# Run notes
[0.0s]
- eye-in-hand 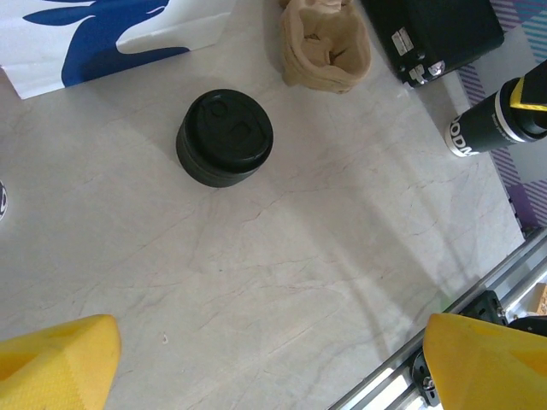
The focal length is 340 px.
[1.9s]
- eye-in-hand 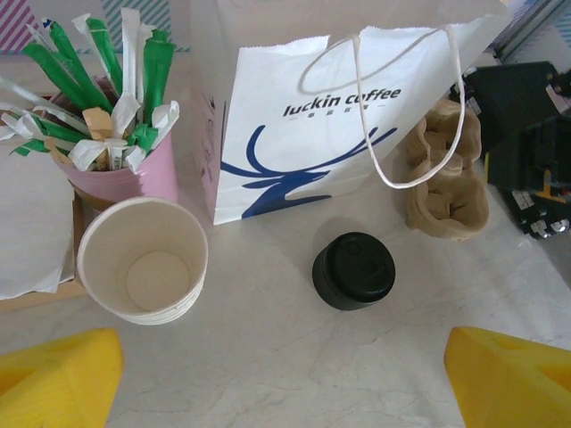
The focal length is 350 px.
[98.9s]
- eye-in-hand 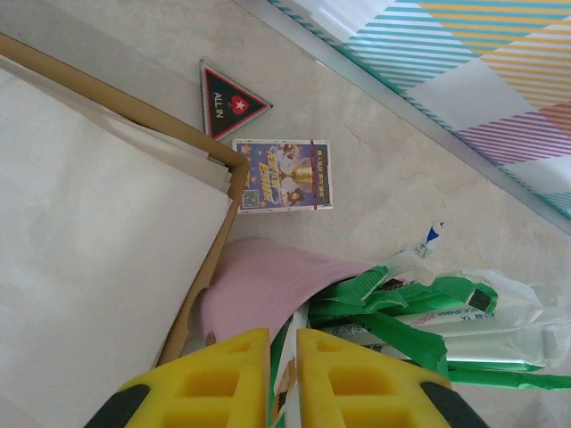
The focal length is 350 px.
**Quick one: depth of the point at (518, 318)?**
13.5 centimeters.

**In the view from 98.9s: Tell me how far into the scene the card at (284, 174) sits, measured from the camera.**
29.2 centimeters.

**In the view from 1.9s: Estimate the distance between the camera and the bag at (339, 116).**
30.2 centimeters.

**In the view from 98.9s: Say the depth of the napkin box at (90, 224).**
22.9 centimeters.

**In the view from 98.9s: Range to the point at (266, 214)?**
30.5 centimeters.

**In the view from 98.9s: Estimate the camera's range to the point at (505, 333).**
13.8 centimeters.

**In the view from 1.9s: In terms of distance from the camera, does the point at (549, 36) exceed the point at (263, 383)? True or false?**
True.

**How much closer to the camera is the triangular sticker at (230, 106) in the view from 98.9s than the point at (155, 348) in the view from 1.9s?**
10.2 centimeters.

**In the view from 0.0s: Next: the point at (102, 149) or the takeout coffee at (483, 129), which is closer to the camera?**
The point at (102, 149).

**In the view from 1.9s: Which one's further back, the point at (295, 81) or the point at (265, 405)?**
The point at (265, 405).

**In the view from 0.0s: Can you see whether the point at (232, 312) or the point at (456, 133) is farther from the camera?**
The point at (456, 133).

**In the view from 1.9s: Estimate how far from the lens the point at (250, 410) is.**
38.4 centimeters.

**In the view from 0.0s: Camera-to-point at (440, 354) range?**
8.6 centimeters.

